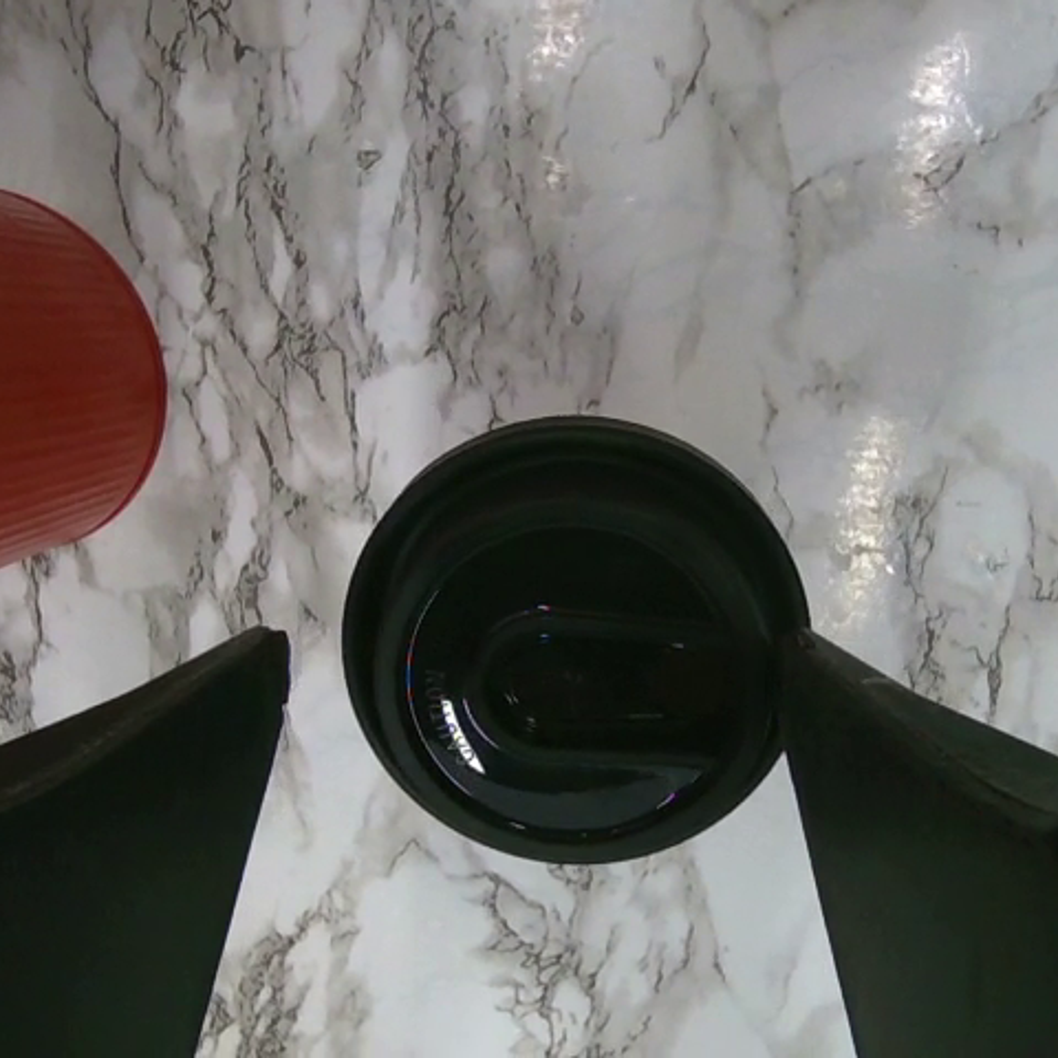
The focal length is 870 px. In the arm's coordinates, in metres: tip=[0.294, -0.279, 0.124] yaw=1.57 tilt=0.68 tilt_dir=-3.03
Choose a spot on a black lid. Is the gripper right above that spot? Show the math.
Black lid: at (571, 600)
Spot straight below the gripper: (532, 640)
Gap right in the picture ≈ 0.007 m
Gap up in the picture ≈ 0.008 m
Picture right, in the arm's axes = (cos(yaw), sin(yaw)) = (cos(1.57), sin(1.57)) = (0.001, 1.000)
Picture up, in the arm's axes = (-sin(yaw), cos(yaw)) = (-1.000, 0.001)
Move = gap right × picture right + gap up × picture up = 0.007 × (0.001, 1.000) + 0.008 × (-1.000, 0.001) = (-0.008, 0.007) m
Target = tip + move = (0.294, -0.279) + (-0.008, 0.007) = (0.286, -0.272) m
Distance to move = √((-0.008)² + 0.007²) = 0.011 m
Lined up (within 0.02 m)? 0.011 < 0.02, so yes
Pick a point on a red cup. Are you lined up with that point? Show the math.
Red cup: at (9, 362)
Spot straight below the gripper: (532, 640)
Gap right in the picture ≈ -0.122 m
Gap up in the picture ≈ 0.050 m
Picture right, in the arm's axes = (cos(yaw), sin(yaw)) = (cos(1.57), sin(1.57)) = (0.001, 1.000)
Picture up, in the arm's axes = (-sin(yaw), cos(yaw)) = (-1.000, 0.001)
Move = gap right × picture right + gap up × picture up = -0.122 × (0.001, 1.000) + 0.050 × (-1.000, 0.001) = (-0.050, -0.122) m
Target = tip + move = (0.294, -0.279) + (-0.050, -0.122) = (0.244, -0.401) m
Distance to move = √((-0.050)² + (-0.122)²) = 0.132 m
Lined up (within 0.02 m)? 0.132 ≥ 0.02, so no
